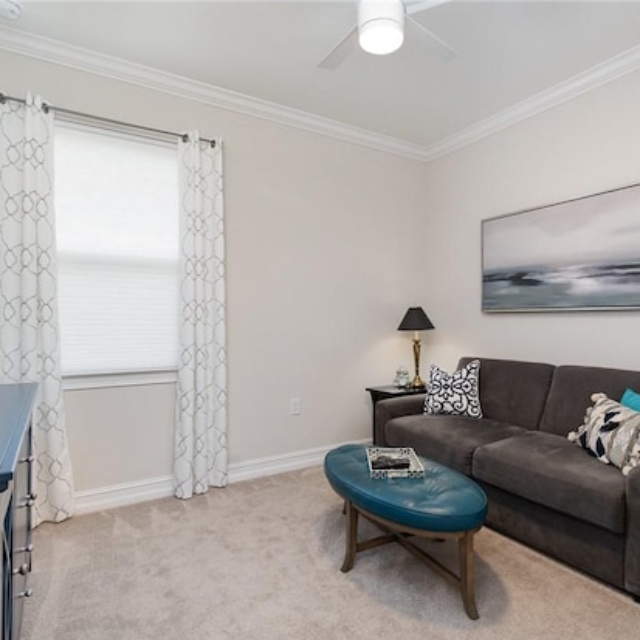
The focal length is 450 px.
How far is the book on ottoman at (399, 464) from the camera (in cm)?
213.1
